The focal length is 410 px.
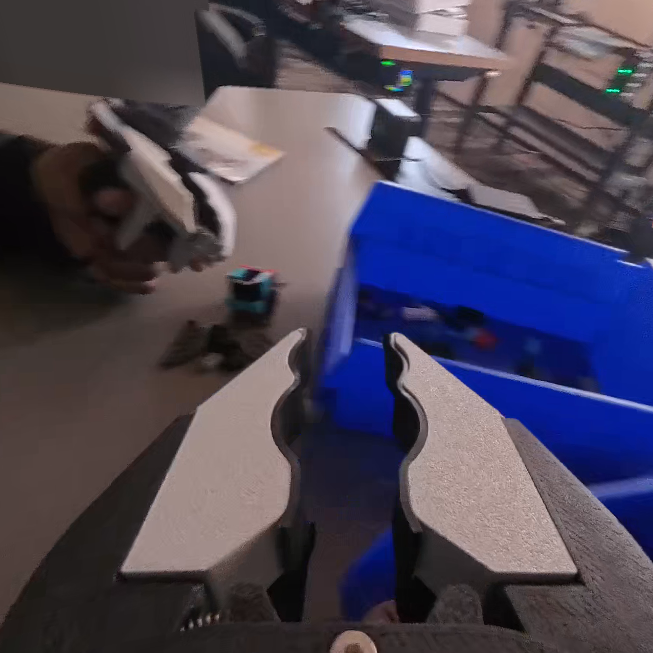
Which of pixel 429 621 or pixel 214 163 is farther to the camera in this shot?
pixel 214 163

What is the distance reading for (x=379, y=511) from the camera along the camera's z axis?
0.843ft

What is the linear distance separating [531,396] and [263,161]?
0.48 m

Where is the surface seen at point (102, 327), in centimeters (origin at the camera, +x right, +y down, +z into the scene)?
(-17.0, 0.3, 33.3)

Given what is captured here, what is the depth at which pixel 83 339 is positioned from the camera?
1.048 ft

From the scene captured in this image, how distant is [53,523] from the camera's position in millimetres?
224

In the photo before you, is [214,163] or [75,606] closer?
[75,606]

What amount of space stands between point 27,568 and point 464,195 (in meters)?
0.63

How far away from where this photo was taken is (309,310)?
1.289 feet

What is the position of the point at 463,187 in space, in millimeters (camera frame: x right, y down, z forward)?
(224, -217, 677)

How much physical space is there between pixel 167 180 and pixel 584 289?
387mm

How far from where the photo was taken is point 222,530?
67mm

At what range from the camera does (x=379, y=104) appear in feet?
2.28

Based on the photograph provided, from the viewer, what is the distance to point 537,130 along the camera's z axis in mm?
2979

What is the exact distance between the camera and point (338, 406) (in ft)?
0.90

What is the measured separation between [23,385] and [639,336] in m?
0.50
